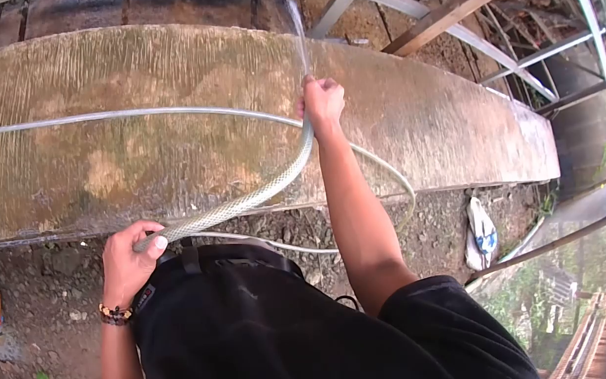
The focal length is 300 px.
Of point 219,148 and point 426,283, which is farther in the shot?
point 219,148

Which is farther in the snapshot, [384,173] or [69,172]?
[384,173]

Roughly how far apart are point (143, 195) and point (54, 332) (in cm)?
88.5

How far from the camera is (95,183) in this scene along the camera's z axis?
0.71 metres

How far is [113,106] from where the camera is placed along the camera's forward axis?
756 mm

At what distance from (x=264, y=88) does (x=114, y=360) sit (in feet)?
3.01

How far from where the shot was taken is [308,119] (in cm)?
49.6

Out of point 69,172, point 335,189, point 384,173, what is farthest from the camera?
point 384,173

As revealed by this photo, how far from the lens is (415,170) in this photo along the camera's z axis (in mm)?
1268

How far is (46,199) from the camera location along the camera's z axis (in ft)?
2.05

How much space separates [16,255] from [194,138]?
39.25 inches

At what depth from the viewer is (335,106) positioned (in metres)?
0.48

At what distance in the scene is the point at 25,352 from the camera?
0.77 m

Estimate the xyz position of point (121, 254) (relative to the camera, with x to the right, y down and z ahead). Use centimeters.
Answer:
(-24.0, 8.4, 34.4)

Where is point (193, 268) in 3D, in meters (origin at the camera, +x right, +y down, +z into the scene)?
(-0.152, 0.110, 0.394)

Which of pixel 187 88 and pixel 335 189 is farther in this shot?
pixel 187 88

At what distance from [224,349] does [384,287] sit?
186mm

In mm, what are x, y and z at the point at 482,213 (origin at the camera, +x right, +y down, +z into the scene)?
(1471, 154, 2146)

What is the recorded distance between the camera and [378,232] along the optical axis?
390 mm

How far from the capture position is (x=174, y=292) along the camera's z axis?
1.202 feet

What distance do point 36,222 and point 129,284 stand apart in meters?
0.58

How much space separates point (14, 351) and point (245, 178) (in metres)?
1.35

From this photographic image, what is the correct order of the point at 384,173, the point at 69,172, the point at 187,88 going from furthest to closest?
the point at 384,173, the point at 187,88, the point at 69,172
